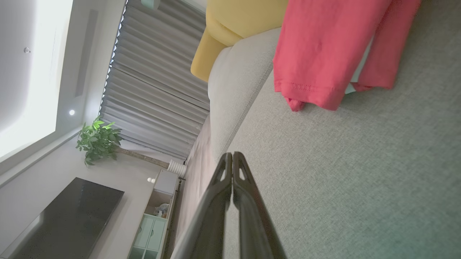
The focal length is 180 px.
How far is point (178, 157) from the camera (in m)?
4.264
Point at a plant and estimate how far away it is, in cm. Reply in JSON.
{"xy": [98, 139], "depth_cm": 293.7}
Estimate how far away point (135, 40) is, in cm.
312.7
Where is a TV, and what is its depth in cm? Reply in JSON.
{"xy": [59, 236], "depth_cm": 184.5}
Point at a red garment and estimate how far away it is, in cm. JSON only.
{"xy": [330, 27], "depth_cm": 16.4}
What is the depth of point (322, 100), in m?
0.148
